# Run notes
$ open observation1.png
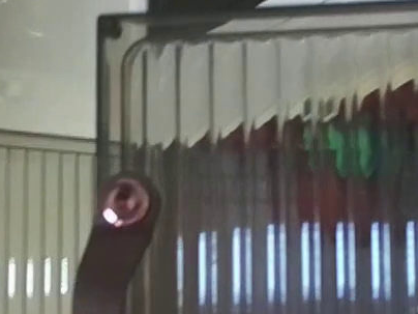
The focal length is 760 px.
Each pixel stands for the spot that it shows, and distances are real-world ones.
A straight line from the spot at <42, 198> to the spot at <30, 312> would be 0.075 m long.
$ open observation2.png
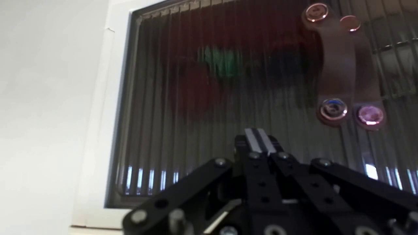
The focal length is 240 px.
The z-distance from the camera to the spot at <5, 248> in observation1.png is 0.513 m.
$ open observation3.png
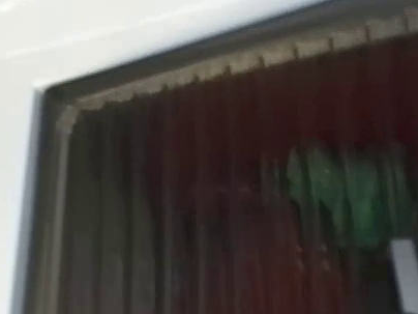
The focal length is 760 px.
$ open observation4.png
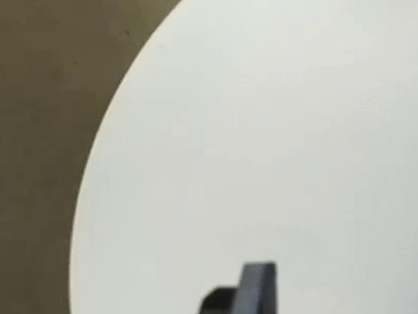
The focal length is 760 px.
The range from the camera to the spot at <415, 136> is 0.787 m.
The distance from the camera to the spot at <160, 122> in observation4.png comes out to 0.885 m.
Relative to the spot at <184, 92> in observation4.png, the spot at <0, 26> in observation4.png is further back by 0.931 m.
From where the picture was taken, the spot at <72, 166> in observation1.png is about 0.538 m away.
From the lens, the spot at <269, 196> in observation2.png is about 0.091 m away.
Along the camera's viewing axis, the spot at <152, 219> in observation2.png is 0.083 m out.
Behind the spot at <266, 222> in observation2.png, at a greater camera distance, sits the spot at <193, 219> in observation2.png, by 0.021 m.
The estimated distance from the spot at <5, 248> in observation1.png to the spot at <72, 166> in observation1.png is 0.069 m.
